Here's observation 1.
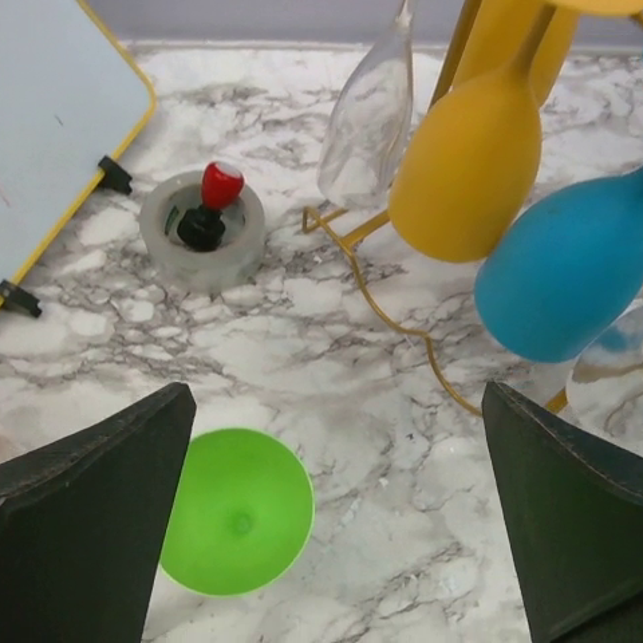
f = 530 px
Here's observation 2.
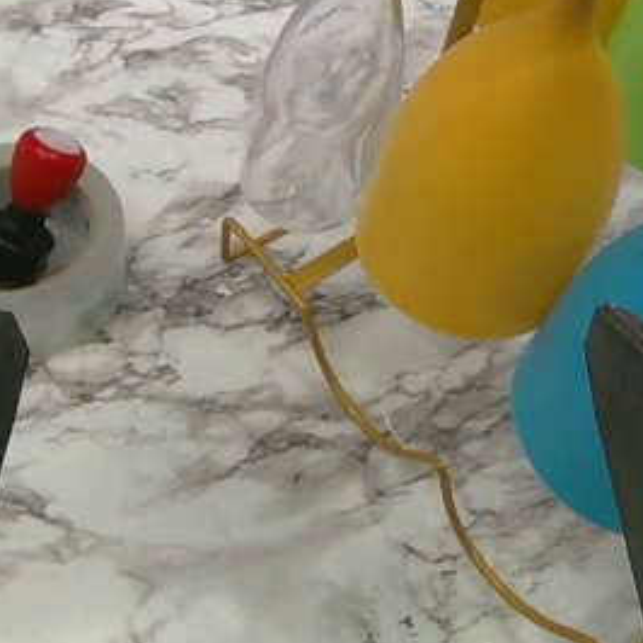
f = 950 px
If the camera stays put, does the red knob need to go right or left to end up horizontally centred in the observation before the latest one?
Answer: right
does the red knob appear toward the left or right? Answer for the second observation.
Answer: left
